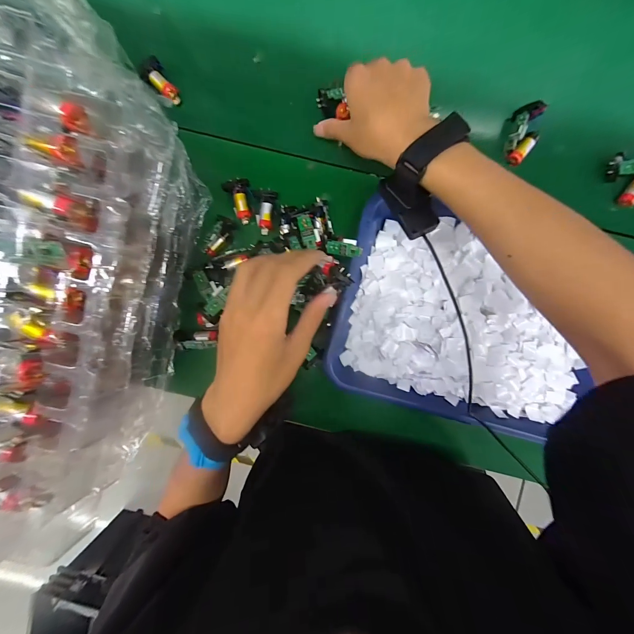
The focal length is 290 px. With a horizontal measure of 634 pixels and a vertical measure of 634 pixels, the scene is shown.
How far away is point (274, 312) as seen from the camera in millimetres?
216

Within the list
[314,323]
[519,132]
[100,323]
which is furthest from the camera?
[519,132]

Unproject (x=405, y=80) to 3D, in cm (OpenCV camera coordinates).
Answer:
(7.9, -21.1, 25.6)

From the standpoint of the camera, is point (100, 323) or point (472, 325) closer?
point (100, 323)

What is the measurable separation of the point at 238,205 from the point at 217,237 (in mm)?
46

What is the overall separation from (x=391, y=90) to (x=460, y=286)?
22.3 centimetres

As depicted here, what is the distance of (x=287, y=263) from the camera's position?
0.24 metres

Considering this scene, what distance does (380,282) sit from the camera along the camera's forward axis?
1.179ft

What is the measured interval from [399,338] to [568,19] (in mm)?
624

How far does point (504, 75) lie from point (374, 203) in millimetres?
517

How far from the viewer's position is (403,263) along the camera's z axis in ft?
1.18

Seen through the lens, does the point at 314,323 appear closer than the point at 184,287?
Yes

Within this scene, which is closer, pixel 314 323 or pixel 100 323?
pixel 100 323

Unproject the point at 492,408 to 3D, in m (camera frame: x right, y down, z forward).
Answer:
(0.230, 0.119, 0.375)

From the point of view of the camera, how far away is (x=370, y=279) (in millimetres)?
354

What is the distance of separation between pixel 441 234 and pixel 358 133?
0.16 meters

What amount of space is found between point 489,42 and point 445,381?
0.68 meters

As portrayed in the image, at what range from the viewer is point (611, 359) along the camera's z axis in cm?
18.9

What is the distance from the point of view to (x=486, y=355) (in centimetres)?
35.0

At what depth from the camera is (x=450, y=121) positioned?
9.00 inches

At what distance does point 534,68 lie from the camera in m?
0.53

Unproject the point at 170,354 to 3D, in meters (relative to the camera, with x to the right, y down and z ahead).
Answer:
(-0.195, 0.050, 0.382)

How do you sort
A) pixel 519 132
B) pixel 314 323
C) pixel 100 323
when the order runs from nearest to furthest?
pixel 100 323
pixel 314 323
pixel 519 132
